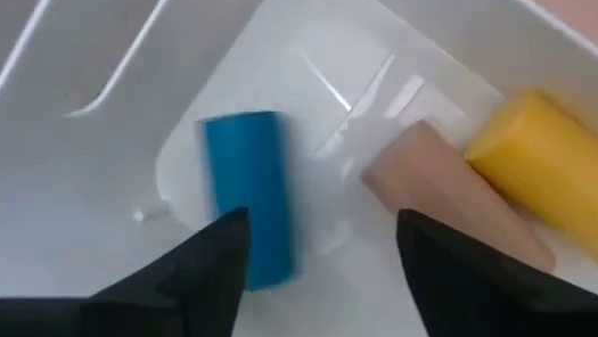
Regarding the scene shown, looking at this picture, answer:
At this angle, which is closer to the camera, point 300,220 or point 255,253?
point 255,253

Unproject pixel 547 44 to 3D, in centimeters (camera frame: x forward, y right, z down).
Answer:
(9.4, 6.3, -3.2)

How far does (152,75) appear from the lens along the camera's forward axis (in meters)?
0.12

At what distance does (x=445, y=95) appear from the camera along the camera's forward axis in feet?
0.46

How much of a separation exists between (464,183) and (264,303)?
9.9cm

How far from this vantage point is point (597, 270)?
5.36 inches

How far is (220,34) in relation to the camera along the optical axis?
5.58 inches

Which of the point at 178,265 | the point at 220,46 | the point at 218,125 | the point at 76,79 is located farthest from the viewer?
the point at 220,46

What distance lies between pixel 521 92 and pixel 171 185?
14.2 cm

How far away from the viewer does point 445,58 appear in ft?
0.46

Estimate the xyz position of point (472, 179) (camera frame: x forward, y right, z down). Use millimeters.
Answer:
(115, 54, 3)

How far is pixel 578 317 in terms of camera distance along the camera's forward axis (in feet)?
0.16

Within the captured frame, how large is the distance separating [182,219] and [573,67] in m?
0.15

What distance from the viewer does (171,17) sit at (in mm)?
113

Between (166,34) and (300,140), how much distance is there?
64 millimetres

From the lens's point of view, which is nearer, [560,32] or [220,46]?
[560,32]

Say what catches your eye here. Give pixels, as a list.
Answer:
- blue block (250, 203)

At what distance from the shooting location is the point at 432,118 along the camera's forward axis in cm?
14.2
